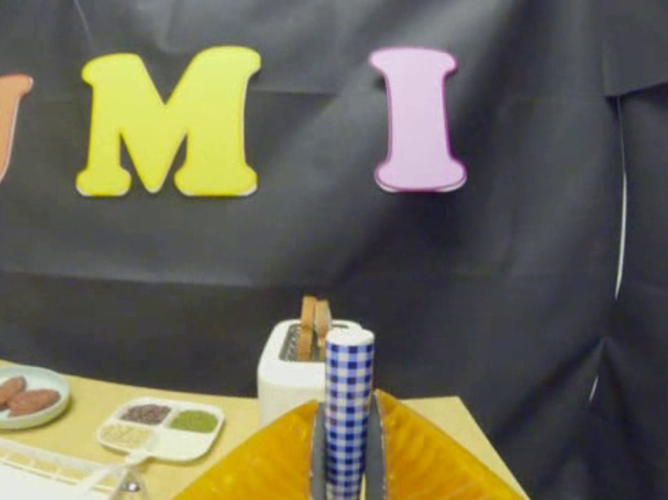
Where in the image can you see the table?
(84, 410)

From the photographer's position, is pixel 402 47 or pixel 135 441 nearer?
pixel 135 441

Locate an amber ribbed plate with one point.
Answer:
(254, 478)

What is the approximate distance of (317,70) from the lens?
71.3cm

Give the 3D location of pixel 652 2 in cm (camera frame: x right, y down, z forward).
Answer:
(58.6, -51.7, 51.7)

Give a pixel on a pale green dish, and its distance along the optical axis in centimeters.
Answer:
(11, 397), 49.7 centimeters

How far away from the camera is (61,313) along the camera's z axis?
69.9cm

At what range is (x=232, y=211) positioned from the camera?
0.72 metres

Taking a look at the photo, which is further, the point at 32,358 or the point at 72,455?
the point at 32,358

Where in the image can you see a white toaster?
(291, 371)

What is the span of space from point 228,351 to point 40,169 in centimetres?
52.1

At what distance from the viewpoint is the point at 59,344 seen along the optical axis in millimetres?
702

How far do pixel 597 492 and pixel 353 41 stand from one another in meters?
1.14

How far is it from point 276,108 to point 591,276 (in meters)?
0.68

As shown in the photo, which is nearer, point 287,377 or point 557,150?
point 287,377

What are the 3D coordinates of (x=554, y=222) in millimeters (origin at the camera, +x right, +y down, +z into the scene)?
(410, -55, 749)

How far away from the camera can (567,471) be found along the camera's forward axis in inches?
30.40

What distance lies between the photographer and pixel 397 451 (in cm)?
10.3

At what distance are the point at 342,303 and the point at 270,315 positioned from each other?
122 mm

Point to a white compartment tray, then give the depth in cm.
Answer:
(162, 429), 51.9 cm

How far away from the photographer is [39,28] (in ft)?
2.10

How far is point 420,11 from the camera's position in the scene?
71.4 cm

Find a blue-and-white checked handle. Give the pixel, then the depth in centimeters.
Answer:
(347, 396), 11.3 centimeters
